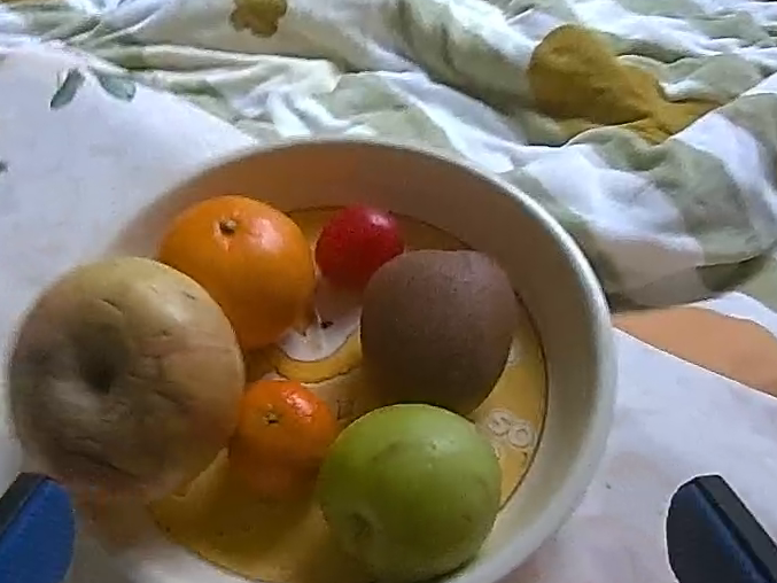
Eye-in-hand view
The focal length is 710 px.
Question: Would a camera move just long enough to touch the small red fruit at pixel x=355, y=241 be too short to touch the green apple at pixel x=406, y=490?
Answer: no

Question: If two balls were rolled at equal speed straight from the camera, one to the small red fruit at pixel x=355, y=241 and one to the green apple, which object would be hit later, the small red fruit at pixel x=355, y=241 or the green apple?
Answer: the small red fruit

